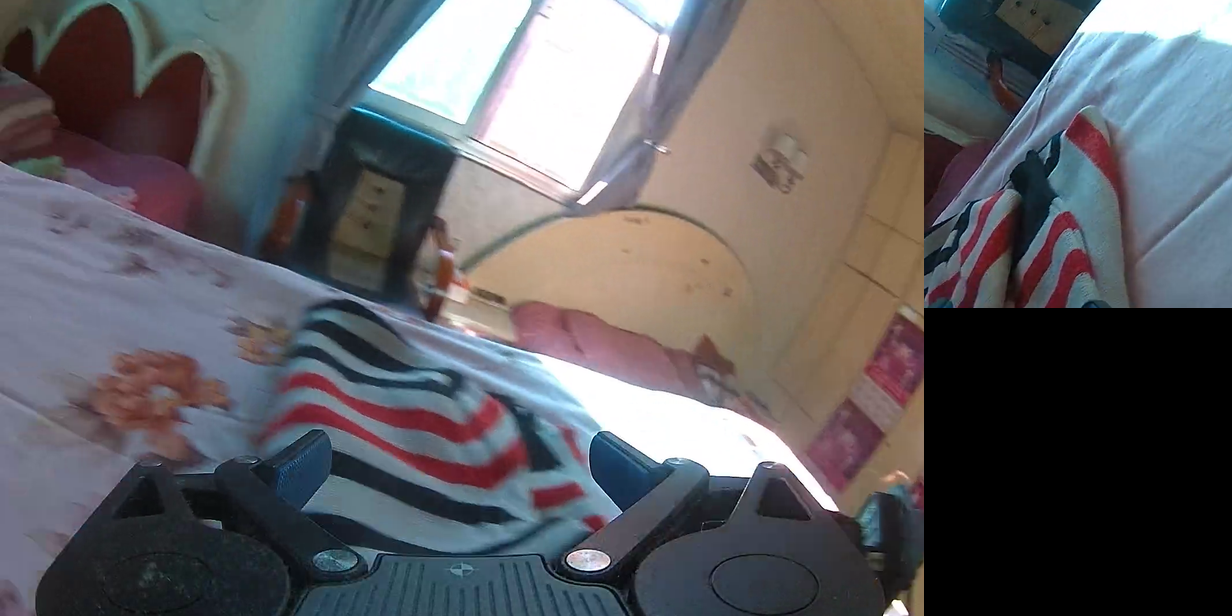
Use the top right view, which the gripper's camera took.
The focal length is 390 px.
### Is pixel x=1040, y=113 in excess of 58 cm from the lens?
No

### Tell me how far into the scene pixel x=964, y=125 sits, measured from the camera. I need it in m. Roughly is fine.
Somewhere near 1.82 m.

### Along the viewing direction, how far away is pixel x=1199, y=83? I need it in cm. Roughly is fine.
22 cm from the camera.

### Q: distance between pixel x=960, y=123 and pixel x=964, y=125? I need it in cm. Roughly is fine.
Just about 2 cm.

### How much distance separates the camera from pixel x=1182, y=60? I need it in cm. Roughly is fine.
Around 25 cm.

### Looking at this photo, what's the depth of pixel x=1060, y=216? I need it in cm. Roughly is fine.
Close to 25 cm.

